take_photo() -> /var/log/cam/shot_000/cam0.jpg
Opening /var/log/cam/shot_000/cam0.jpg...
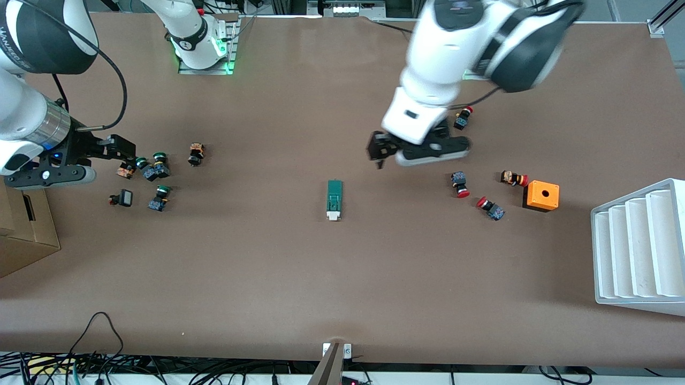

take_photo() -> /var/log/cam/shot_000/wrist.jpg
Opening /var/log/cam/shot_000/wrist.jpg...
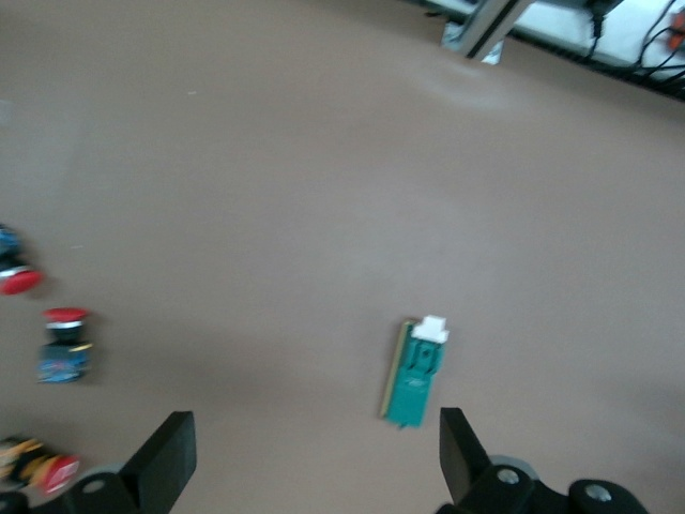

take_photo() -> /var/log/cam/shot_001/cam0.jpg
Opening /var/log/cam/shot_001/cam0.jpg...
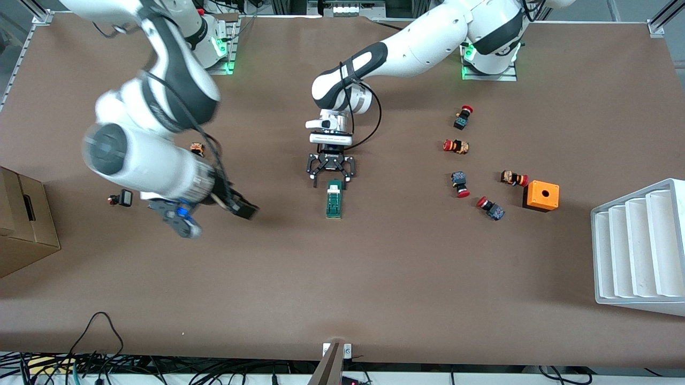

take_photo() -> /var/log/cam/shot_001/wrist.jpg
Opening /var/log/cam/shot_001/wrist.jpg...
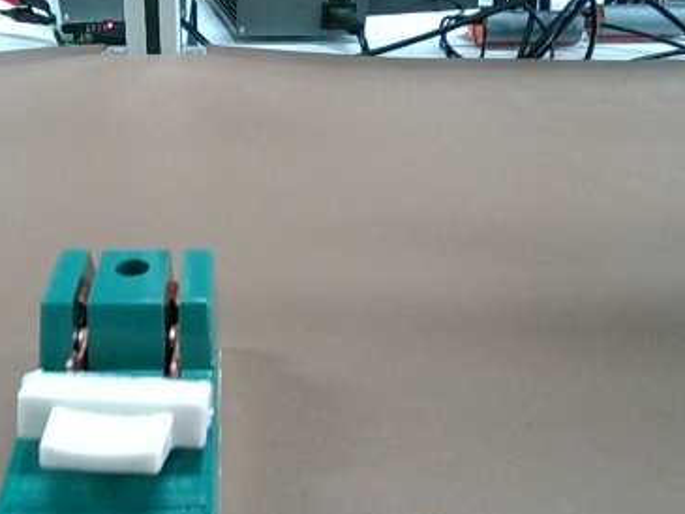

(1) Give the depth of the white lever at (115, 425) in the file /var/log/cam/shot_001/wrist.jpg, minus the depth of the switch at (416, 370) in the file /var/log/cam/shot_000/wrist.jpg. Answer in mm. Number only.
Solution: -348
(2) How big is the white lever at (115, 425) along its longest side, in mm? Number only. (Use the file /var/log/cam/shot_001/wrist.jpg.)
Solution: 37
